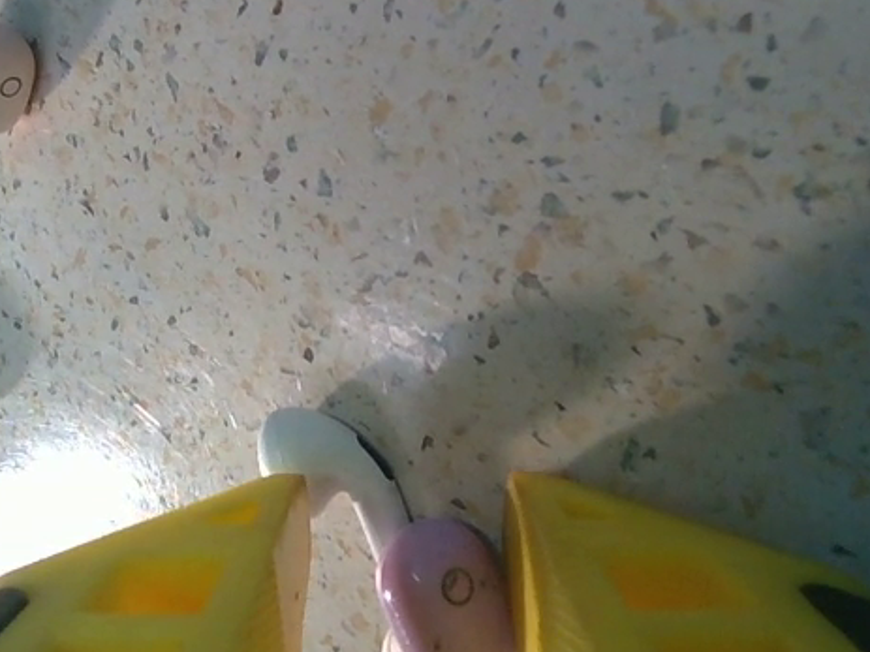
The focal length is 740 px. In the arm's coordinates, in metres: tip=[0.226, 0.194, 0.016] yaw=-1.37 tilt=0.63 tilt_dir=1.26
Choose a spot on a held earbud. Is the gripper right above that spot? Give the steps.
Held earbud: pixel (440, 594)
Where the gripper would land: (437, 485)
Gap right in the image ≈ 0.005 m
Gap up in the image ≈ -0.009 m
Image right, in the arm's axes = (cos(yaw), sin(yaw)) = (cos(-1.37), sin(-1.37)) = (0.199, -0.980)
Image up, in the arm's axes = (-sin(yaw), cos(yaw)) = (0.980, 0.199)
Move = gap right × image right + gap up × image up = 0.005 × (0.199, -0.980) + (-0.009) × (0.980, 0.199) = (-0.008, -0.007) m
Target = tip + move = (0.226, 0.194) + (-0.008, -0.007) = (0.218, 0.187) m
Distance to move = √((-0.008)² + (-0.007)²) = 0.011 m
Lined up (within 0.02 m)? 0.011 < 0.02, so yes
